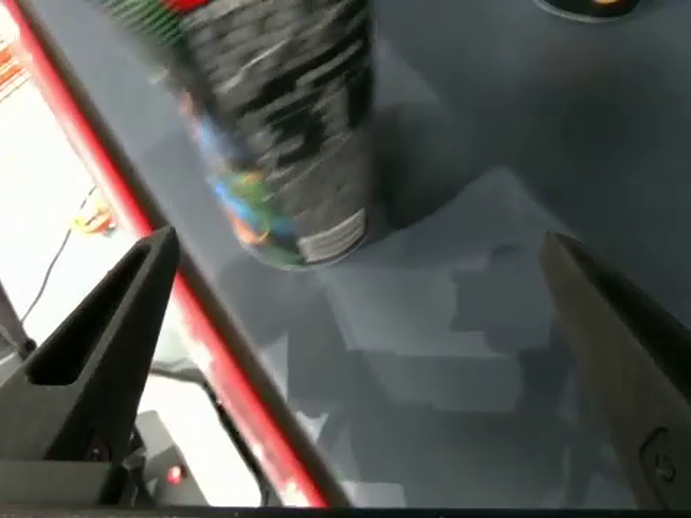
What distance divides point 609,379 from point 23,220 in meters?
1.718

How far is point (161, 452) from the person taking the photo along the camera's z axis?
2.979 ft

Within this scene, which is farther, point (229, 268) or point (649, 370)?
point (229, 268)

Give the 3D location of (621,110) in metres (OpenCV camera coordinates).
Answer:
(0.140, -0.076, 0.242)

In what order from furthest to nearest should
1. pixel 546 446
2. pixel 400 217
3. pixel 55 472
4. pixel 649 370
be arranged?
1. pixel 400 217
2. pixel 546 446
3. pixel 649 370
4. pixel 55 472

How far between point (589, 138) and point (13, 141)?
1.731m

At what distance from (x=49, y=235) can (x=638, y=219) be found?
5.218ft

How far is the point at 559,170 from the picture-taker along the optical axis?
0.234 meters

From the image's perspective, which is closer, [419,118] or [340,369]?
[340,369]

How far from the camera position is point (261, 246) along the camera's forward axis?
0.191 meters

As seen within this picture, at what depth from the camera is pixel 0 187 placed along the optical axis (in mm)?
1441

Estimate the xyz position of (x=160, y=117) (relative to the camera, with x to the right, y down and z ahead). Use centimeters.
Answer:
(-9.8, -7.5, 24.6)

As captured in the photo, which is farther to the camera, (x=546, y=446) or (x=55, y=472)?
(x=546, y=446)

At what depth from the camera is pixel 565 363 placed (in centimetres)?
20.5

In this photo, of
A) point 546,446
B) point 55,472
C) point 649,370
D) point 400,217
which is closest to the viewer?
point 55,472

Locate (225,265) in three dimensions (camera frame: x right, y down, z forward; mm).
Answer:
(-57, 3, 220)

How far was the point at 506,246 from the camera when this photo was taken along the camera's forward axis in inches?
8.76

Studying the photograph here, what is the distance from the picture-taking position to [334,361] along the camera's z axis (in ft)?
0.680

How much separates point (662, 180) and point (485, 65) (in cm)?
10.5

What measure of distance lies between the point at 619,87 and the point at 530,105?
47mm

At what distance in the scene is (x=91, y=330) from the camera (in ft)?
0.288

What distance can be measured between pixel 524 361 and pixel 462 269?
0.048 metres

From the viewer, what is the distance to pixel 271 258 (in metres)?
0.202
